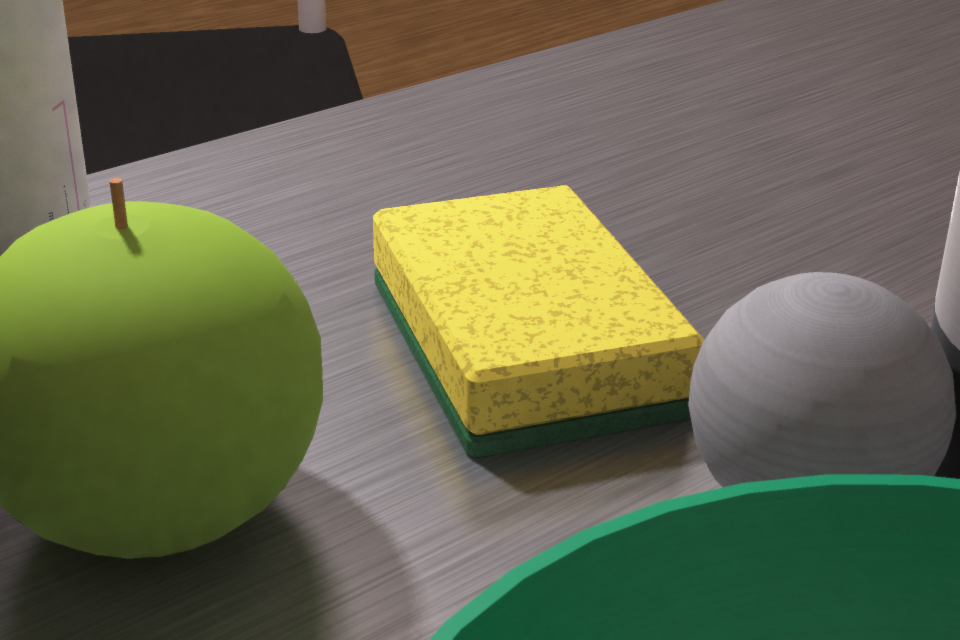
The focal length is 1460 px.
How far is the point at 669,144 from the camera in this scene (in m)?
0.51

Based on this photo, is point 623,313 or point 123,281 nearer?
point 123,281

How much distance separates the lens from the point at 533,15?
9.765ft

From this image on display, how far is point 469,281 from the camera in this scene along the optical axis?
0.38m

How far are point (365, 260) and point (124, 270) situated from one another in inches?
6.20

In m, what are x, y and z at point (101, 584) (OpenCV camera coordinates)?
(-0.080, 0.056, 0.308)

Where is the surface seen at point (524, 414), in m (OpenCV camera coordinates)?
(0.011, 0.022, 0.346)

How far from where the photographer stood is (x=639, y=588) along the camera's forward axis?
248mm

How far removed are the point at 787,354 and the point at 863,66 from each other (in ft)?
1.05

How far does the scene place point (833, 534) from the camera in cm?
25.8

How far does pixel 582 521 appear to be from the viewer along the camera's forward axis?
32.8cm

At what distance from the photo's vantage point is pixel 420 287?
37.4cm

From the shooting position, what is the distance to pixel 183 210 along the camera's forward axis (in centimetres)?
30.5

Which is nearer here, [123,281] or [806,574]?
[806,574]

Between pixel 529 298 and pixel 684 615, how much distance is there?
0.431 feet

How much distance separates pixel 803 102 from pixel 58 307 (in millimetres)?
347

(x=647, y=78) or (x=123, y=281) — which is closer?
(x=123, y=281)
